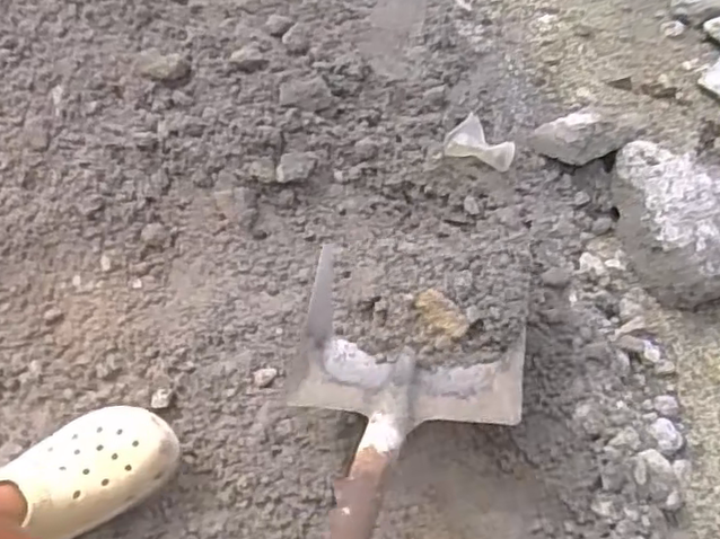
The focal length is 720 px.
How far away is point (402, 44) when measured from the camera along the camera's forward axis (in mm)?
1128

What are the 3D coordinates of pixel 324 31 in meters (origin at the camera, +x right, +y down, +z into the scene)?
(-0.053, -0.359, 1.080)

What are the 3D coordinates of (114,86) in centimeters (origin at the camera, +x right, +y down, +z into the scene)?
(-34.0, -25.4, 99.5)

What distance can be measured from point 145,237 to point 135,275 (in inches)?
2.02

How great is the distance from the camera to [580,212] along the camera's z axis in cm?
95.4

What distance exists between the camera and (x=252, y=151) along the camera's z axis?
94.8 cm

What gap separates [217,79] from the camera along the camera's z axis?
1.01 m

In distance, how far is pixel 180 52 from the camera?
3.398 ft

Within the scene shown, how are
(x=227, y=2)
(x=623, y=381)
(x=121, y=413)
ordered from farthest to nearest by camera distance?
1. (x=227, y=2)
2. (x=623, y=381)
3. (x=121, y=413)

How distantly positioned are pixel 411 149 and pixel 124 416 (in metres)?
0.51

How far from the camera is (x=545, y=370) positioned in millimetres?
817

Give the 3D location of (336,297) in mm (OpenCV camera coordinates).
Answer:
(-26, 31, 800)

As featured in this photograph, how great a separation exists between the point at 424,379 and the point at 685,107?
66.2 cm

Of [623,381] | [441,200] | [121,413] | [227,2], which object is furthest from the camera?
[227,2]

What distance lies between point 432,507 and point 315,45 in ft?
2.17

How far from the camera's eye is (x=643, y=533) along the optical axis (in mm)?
712

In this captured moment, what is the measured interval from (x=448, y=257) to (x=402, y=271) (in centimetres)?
5.2

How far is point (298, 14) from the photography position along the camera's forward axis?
110.1 cm

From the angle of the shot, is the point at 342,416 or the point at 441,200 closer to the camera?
the point at 342,416

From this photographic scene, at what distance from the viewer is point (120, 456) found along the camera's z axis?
2.279ft

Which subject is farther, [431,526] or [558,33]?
[558,33]

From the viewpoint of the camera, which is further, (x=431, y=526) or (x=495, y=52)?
(x=495, y=52)

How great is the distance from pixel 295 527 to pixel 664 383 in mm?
444
